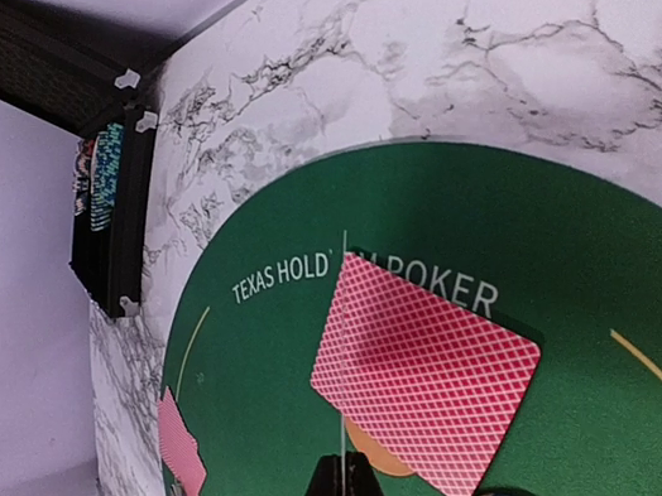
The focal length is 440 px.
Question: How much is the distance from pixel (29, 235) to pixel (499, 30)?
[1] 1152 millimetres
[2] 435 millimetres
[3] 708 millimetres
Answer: 3

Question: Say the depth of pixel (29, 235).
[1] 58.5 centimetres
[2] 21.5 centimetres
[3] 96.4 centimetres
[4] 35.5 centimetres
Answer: 1

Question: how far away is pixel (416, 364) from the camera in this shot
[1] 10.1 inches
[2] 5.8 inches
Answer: 2

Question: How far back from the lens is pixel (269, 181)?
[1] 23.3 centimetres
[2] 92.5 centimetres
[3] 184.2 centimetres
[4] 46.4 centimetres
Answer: 1

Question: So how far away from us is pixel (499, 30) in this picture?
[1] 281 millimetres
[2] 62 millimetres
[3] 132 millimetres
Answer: 3

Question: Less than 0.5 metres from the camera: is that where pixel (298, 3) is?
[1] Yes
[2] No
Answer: 1

